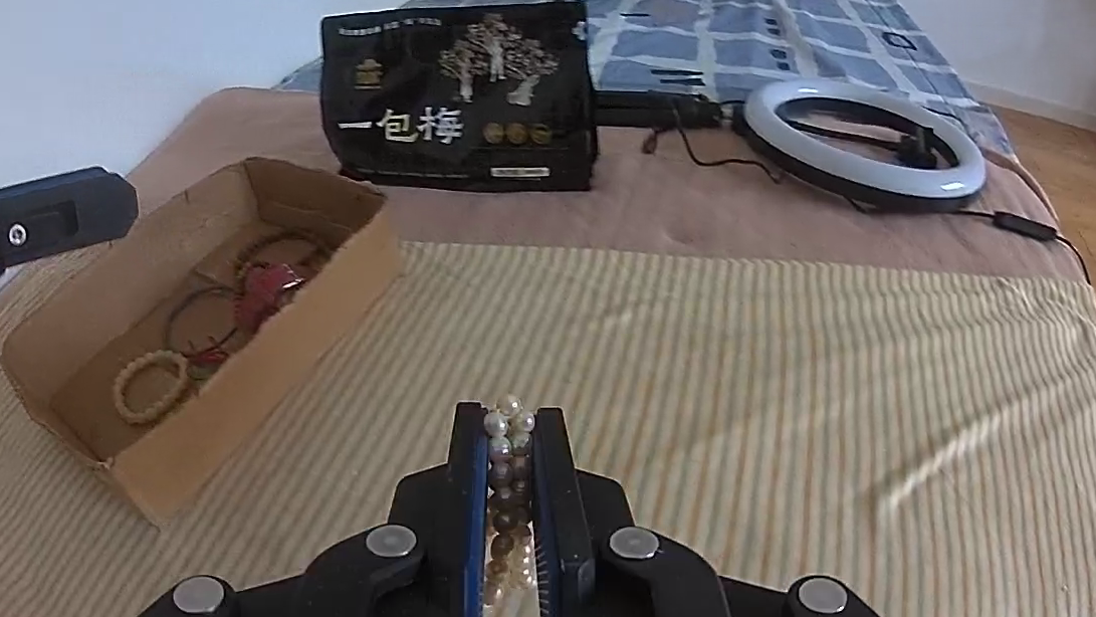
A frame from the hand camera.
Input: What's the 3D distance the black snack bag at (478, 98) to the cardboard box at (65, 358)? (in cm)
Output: 38.2
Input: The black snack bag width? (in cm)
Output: 15.4
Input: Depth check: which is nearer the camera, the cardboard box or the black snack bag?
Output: cardboard box
